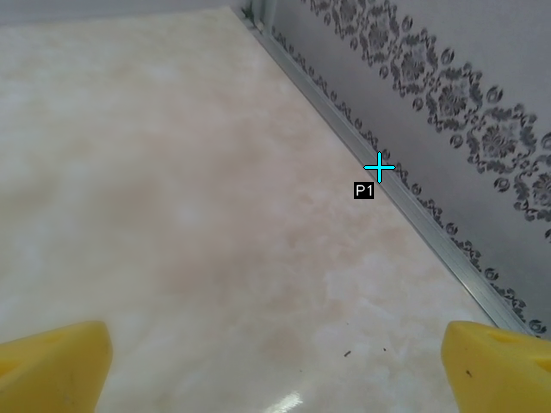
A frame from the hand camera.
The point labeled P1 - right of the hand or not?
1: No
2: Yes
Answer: 2
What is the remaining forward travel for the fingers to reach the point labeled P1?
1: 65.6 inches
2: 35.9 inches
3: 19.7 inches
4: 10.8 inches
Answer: 4
